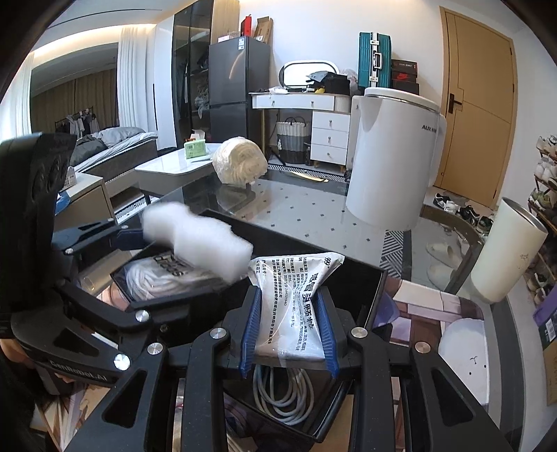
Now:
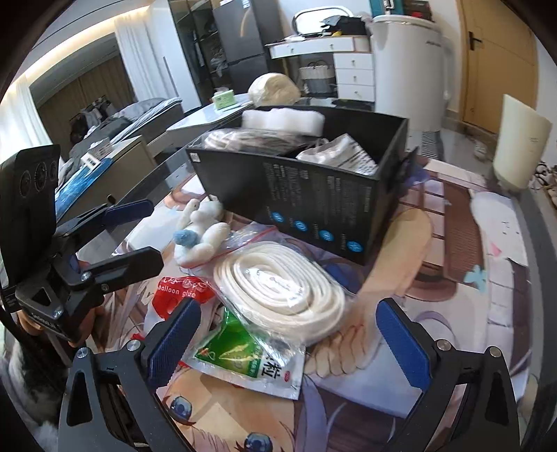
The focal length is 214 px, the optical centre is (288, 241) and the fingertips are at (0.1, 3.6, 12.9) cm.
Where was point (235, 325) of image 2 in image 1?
out of view
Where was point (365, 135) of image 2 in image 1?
[336, 291]
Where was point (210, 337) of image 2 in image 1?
out of view
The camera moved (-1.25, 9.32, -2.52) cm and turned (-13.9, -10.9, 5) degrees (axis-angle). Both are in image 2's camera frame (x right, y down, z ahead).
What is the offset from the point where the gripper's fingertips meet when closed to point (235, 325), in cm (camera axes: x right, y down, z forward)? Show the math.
In image 1: out of view, so can't triangulate
Estimated depth ≈ 11.5 cm
Right of the camera ≈ -3.1 cm
Down from the camera ≈ 4.9 cm
Offset = (right, down, depth) - fingertips = (-3.1, 4.9, 11.5) - (0.1, 3.6, 12.9) = (-3.2, 1.3, -1.4) cm
Would closing now pinch that exact spot? maybe
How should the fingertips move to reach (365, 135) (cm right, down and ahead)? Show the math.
In image 1: (336, 291)
Lens distortion: too large to triangulate
Estimated depth ≈ 18.4 cm
Right of the camera ≈ 7.5 cm
Down from the camera ≈ -10.4 cm
Offset = (right, down, depth) - fingertips = (7.5, -10.4, 18.4) - (0.1, 3.6, 12.9) = (7.4, -14.0, 5.5) cm
Would closing now pinch that exact spot? no
